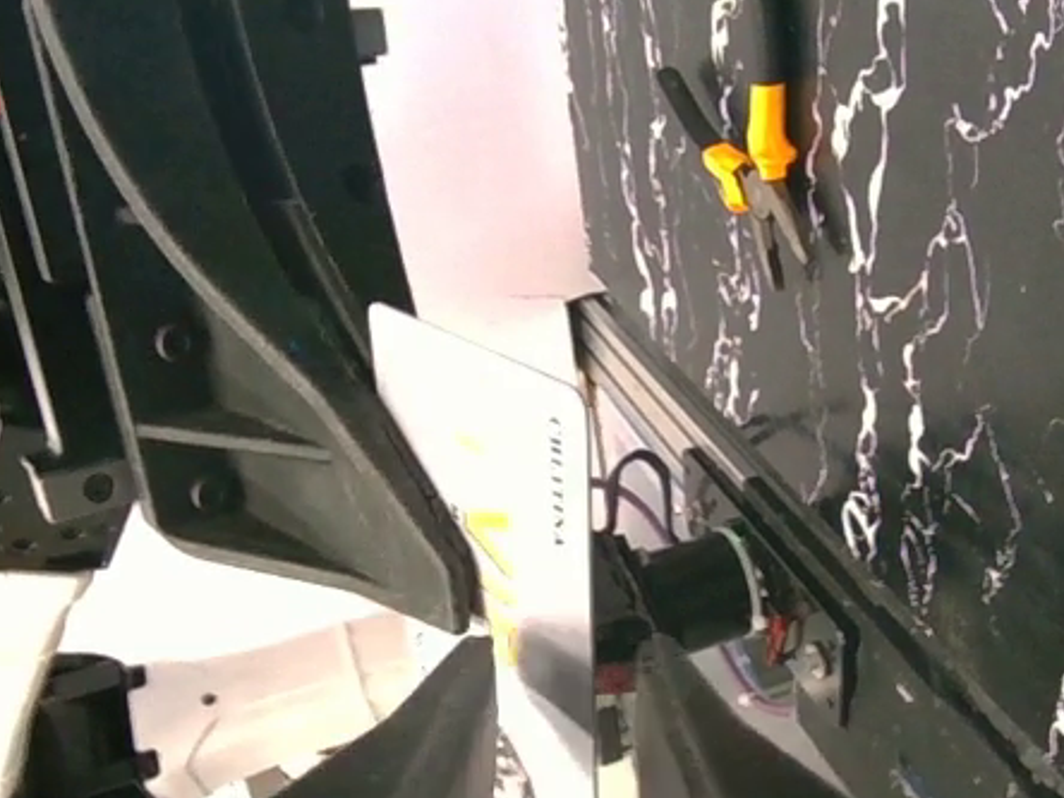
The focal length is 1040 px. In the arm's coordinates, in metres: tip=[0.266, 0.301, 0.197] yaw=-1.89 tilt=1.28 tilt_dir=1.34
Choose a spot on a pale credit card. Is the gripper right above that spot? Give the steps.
Pale credit card: at (516, 468)
Spot straight below the gripper: (563, 647)
Offset right in the picture ≈ -0.014 m
Offset up in the picture ≈ 0.026 m
Picture right, in the arm's axes = (cos(yaw), sin(yaw)) = (cos(-1.89), sin(-1.89)) = (-0.314, -0.949)
Picture up, in the arm's axes = (-sin(yaw), cos(yaw)) = (0.949, -0.314)
Move = offset right * picture right + offset up * picture up = -0.014 * (-0.314, -0.949) + 0.026 * (0.949, -0.314) = (0.029, 0.005) m
Goal = tip + move = (0.266, 0.301) + (0.029, 0.005) = (0.295, 0.306) m
Distance to move = sqrt(0.029^2 + 0.005^2) = 0.029 m
Lined up (within 0.02 m)? 0.029 >= 0.02, so no
